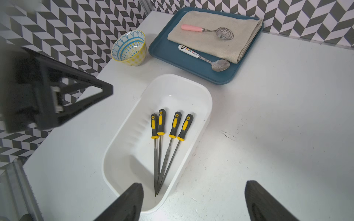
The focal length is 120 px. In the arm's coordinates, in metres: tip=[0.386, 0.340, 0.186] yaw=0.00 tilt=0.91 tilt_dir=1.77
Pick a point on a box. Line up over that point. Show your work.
Box: pixel (208, 99)
Spot straight below the gripper: (207, 178)
Error right in the picture ≈ 0.017 m
Error up in the picture ≈ 0.131 m
Picture right, in the arm's axes = (cos(yaw), sin(yaw)) = (cos(0.00), sin(0.00)) = (1.000, 0.000)
Picture up, in the arm's axes = (-sin(yaw), cos(yaw)) = (0.000, 1.000)
Move = error right × picture right + error up × picture up = 0.017 × (1.000, 0.000) + 0.131 × (0.000, 1.000) = (0.017, 0.131) m
Target = tip + move = (0.386, 0.340) + (0.017, 0.131) = (0.403, 0.471) m
Length of the move = √(0.017² + 0.131²) = 0.132 m
Lined up before moving (within 0.02 m)? 0.132 ≥ 0.02, so no
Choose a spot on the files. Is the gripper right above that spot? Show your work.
Files: pixel (173, 125)
Spot straight below the gripper: (207, 178)
Error right in the picture ≈ -0.070 m
Error up in the picture ≈ 0.105 m
Picture right, in the arm's axes = (cos(yaw), sin(yaw)) = (cos(0.00), sin(0.00)) = (1.000, 0.000)
Picture up, in the arm's axes = (-sin(yaw), cos(yaw)) = (0.000, 1.000)
Move = error right × picture right + error up × picture up = -0.070 × (1.000, 0.000) + 0.105 × (0.000, 1.000) = (-0.070, 0.105) m
Target = tip + move = (0.386, 0.340) + (-0.070, 0.105) = (0.316, 0.445) m
Length of the move = √((-0.070)² + 0.105²) = 0.126 m
Lined up (within 0.02 m)? 0.126 ≥ 0.02, so no
